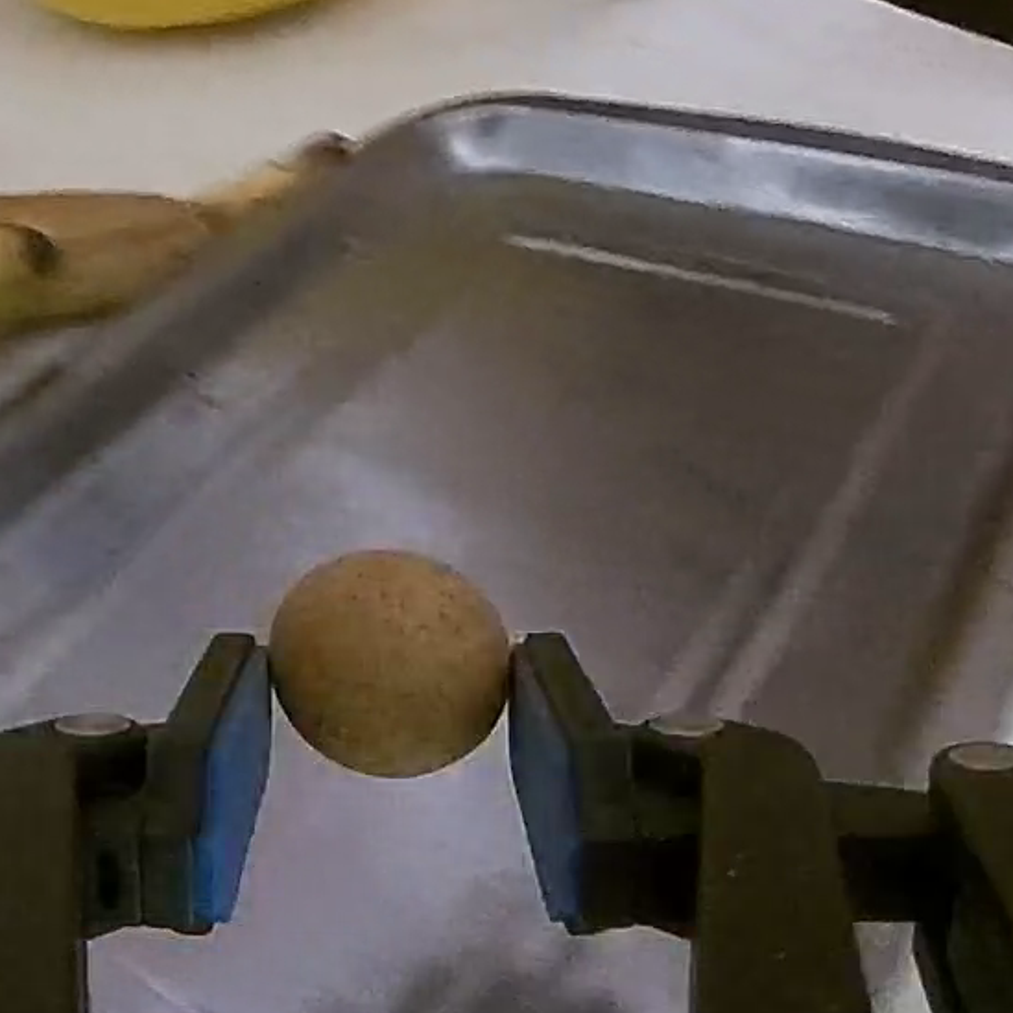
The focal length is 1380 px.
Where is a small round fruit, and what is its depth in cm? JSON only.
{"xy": [388, 687], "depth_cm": 13.9}
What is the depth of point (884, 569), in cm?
23.1
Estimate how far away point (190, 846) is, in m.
0.097
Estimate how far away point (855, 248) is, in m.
0.315
